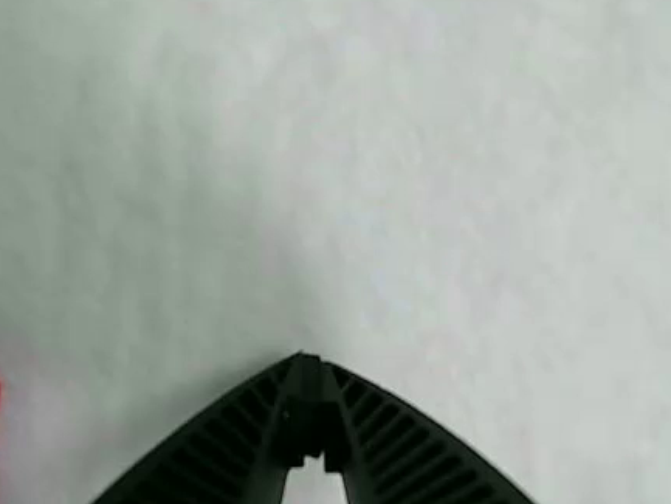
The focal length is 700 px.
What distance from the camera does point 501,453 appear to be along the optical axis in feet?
0.50

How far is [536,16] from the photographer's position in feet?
0.46

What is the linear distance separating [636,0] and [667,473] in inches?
3.96

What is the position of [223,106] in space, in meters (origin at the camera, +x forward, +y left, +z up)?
(0.144, 0.023, 0.030)

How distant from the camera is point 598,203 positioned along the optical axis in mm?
145

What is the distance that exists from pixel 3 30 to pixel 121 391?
77mm

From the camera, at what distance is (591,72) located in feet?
0.46

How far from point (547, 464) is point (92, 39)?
13.0cm

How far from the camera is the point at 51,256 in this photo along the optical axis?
14.9 cm

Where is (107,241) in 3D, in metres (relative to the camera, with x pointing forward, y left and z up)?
(0.148, 0.047, 0.002)

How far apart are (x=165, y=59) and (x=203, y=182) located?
0.99 inches

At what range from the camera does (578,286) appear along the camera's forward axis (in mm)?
148

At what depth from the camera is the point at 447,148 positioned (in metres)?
0.14

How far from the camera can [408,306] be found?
0.491ft

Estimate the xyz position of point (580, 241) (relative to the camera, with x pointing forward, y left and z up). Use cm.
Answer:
(14.6, -5.2, 0.2)

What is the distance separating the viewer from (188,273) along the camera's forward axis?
150 mm

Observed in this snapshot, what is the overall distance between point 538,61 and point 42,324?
117mm
